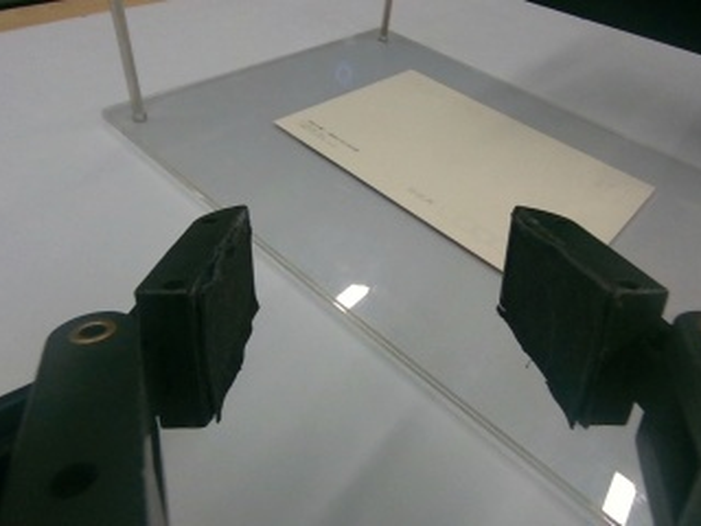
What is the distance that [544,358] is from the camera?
3.75 inches

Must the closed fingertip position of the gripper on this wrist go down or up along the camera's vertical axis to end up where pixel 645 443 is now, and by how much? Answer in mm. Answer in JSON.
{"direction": "down", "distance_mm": 32}

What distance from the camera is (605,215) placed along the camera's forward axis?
0.252 meters

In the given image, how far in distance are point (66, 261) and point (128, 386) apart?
155 mm

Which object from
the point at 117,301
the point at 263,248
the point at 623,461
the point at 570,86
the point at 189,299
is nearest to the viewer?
the point at 189,299

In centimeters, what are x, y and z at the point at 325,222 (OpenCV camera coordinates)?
(-1.2, -1.9, 22.3)

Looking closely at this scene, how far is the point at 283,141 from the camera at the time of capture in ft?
0.883

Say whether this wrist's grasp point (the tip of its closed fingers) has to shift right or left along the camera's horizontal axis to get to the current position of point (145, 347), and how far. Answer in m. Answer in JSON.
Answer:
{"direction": "left", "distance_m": 0.037}

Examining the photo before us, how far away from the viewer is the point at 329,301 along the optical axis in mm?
189

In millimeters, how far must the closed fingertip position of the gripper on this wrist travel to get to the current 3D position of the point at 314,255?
101

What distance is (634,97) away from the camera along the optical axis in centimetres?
37.0

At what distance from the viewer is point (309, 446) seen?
0.148 metres

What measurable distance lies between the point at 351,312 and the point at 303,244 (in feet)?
0.139

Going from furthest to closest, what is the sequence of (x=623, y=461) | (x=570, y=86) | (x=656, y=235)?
(x=570, y=86), (x=656, y=235), (x=623, y=461)

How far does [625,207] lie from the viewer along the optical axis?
26.0cm

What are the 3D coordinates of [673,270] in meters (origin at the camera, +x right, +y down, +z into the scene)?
(0.155, 0.004, 0.227)

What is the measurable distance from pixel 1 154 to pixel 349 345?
20.0cm

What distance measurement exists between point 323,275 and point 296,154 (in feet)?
0.298

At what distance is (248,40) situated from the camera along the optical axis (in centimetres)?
36.6

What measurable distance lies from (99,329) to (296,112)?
24.4 cm

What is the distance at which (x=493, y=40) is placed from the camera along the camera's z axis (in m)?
0.423

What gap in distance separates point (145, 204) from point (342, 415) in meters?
0.135

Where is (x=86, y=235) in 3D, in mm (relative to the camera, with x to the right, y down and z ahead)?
(-112, -12, 200)

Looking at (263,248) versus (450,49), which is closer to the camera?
(263,248)

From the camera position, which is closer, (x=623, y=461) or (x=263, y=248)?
(x=623, y=461)

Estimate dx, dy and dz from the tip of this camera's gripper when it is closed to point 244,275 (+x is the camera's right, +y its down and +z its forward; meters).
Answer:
(-0.027, 0.007, -0.010)

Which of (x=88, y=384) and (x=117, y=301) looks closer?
(x=88, y=384)
